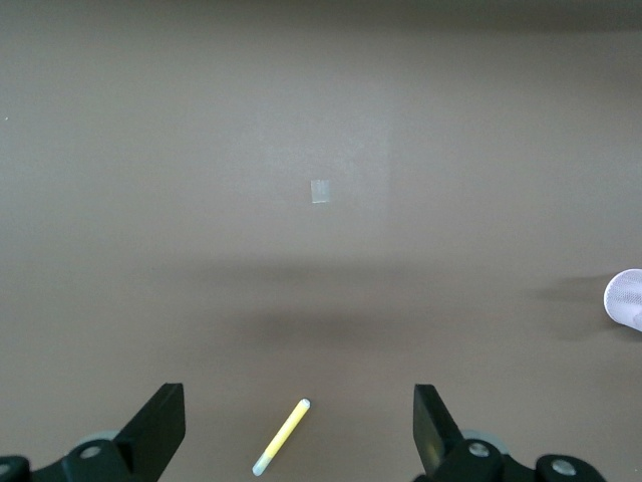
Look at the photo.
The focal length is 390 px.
Where in the image can you see a yellow pen?
(282,437)
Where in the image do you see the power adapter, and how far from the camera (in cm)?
I can't find the power adapter in this picture.
